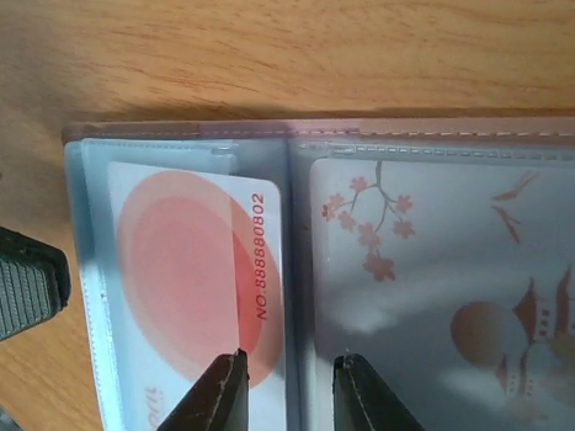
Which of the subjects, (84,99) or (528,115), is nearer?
(528,115)

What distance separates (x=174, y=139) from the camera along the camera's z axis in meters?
0.107

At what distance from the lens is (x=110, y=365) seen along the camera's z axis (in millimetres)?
144

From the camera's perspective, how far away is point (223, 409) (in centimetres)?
7.5

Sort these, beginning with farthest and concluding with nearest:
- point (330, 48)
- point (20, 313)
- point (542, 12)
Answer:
point (20, 313)
point (330, 48)
point (542, 12)

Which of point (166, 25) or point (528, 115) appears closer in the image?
point (528, 115)

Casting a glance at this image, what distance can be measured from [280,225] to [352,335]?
0.027 m

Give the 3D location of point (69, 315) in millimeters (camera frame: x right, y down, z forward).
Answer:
(-81, 37, 180)

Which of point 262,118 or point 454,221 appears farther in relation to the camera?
point 262,118

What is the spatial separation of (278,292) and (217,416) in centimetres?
3.1

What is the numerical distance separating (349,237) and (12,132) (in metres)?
0.143

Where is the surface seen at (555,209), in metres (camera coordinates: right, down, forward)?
(0.042, -0.001, 0.074)

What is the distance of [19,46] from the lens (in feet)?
0.526

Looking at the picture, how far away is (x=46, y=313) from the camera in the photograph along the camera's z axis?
0.119m

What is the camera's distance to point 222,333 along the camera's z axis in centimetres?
11.1

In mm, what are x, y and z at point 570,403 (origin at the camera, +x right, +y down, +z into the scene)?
(46, 31, 79)

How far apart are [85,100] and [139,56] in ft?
0.096

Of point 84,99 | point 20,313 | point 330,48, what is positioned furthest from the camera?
point 84,99

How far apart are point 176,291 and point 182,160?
32 millimetres

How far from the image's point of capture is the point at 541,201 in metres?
0.075

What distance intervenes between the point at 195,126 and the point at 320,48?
0.039 metres

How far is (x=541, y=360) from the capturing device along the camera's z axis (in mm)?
80

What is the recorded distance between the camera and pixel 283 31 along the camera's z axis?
0.100 meters
